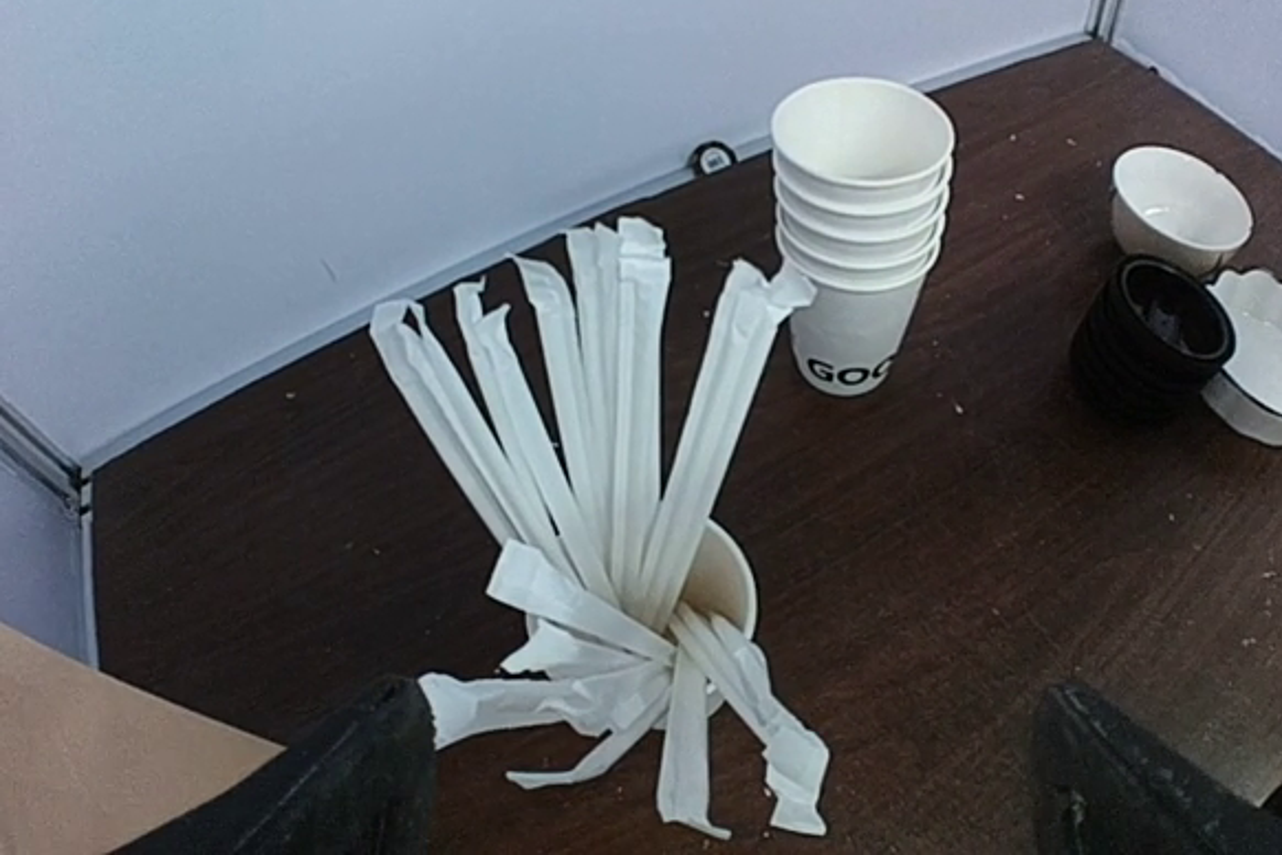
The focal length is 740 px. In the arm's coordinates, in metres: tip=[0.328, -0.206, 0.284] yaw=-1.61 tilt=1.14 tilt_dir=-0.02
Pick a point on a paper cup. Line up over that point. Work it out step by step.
Paper cup: pixel (860, 139)
Spot straight below the gripper: (757, 839)
Error right in the picture: about 0.061 m
Error up in the picture: about 0.304 m
Picture right, in the arm's axes = (cos(yaw), sin(yaw)) = (cos(-1.61), sin(-1.61)) = (-0.039, -0.999)
Picture up, in the arm's axes = (-sin(yaw), cos(yaw)) = (0.999, -0.039)
Move = error right * picture right + error up * picture up = 0.061 * (-0.039, -0.999) + 0.304 * (0.999, -0.039) = (0.301, -0.073) m
Target = tip + move = (0.328, -0.206) + (0.301, -0.073) = (0.629, -0.279) m
Length of the move = sqrt(0.301^2 + (-0.073)^2) = 0.310 m
Lined up before the move (within 0.02 m)? 0.310 >= 0.02, so no
